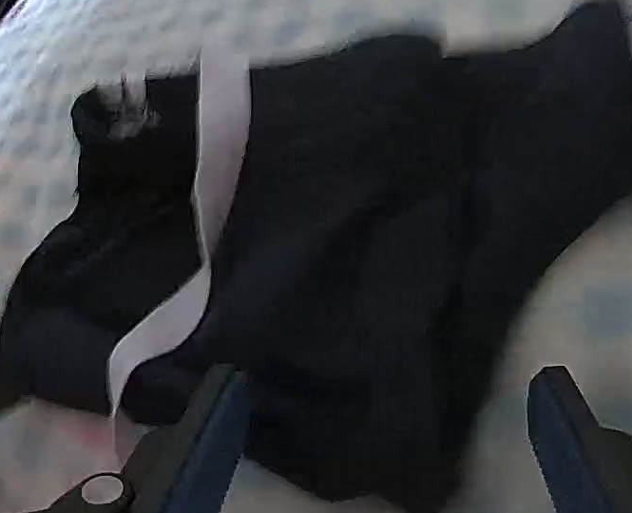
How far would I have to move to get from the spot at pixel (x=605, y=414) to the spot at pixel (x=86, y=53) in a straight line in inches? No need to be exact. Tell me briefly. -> About 14 inches apart.
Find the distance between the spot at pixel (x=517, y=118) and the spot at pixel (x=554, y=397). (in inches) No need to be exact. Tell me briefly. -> Just about 3 inches.
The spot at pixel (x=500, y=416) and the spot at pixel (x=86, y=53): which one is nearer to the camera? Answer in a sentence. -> The spot at pixel (x=500, y=416) is the nearer one.
